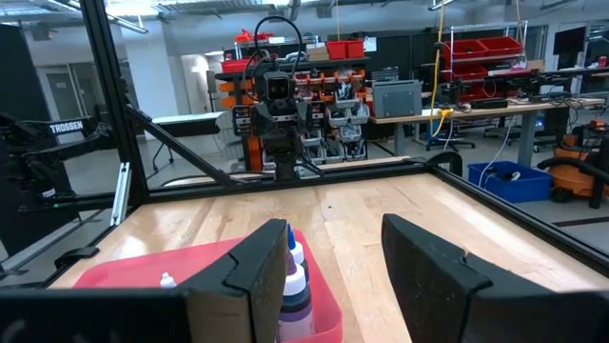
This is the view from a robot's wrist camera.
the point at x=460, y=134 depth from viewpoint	402.9 cm.
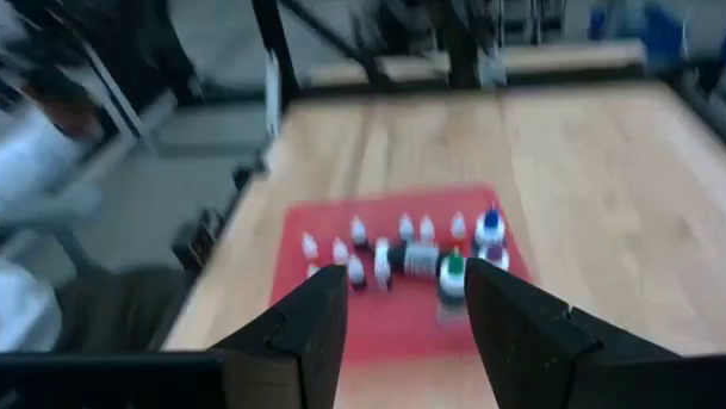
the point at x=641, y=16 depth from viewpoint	240.9 cm.
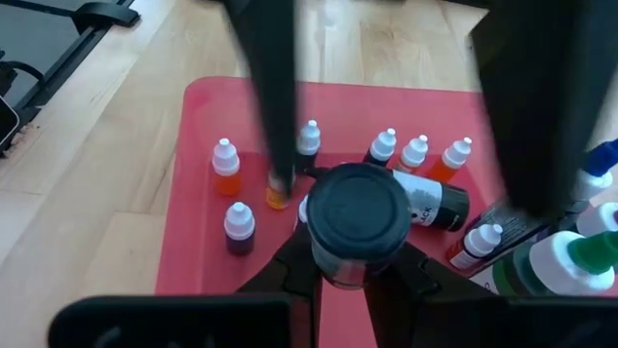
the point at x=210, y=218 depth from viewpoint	21.6 cm.
